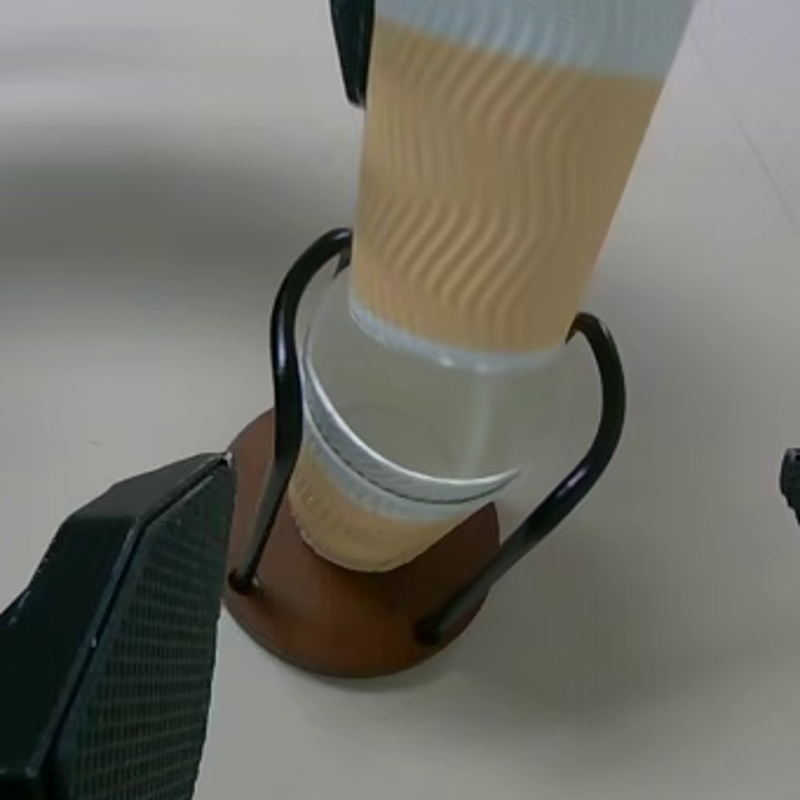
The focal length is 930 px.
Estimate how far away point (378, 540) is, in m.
0.273
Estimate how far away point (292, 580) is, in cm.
31.1
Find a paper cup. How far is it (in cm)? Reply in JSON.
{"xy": [521, 57], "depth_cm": 16.9}
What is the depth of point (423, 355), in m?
0.215
